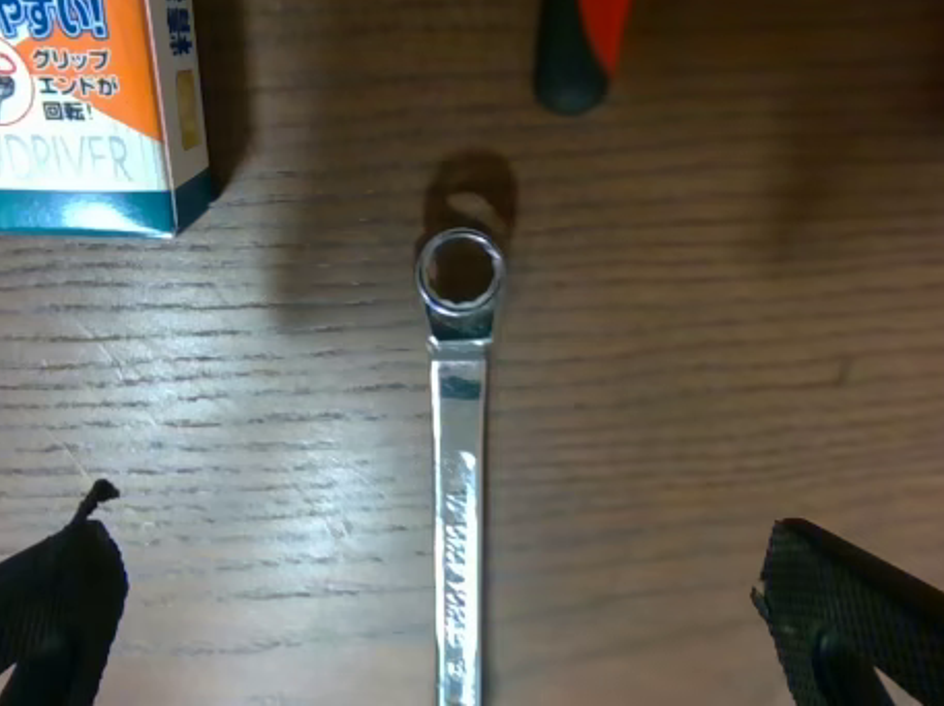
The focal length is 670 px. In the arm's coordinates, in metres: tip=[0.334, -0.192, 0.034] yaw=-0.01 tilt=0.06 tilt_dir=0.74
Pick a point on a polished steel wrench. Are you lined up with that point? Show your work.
Polished steel wrench: pixel (457, 316)
Where the gripper would land: (427, 425)
Gap right in the image ≈ 0.005 m
Gap up in the image ≈ 0.028 m
Image right, in the arm's axes = (cos(yaw), sin(yaw)) = (cos(-0.01), sin(-0.01)) = (1.000, -0.010)
Image up, in the arm's axes = (-sin(yaw), cos(yaw)) = (0.010, 1.000)
Move = gap right × image right + gap up × image up = 0.005 × (1.000, -0.010) + 0.028 × (0.010, 1.000) = (0.005, 0.028) m
New position = tip + move = (0.334, -0.192) + (0.005, 0.028) = (0.339, -0.164) m
Distance to move = √(0.005² + 0.028²) = 0.028 m
Lined up (within 0.02 m)? 0.028 ≥ 0.02, so no
